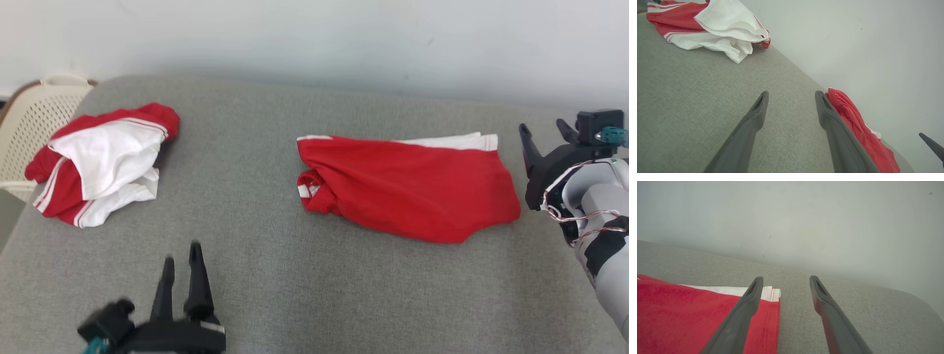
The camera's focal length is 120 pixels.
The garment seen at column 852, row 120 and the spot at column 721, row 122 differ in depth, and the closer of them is the spot at column 721, row 122.
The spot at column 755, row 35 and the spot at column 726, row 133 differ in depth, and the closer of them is the spot at column 726, row 133.
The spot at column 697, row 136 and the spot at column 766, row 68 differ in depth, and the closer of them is the spot at column 697, row 136.
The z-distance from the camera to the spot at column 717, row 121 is 15.1cm.
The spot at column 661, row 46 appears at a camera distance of 17.3cm.
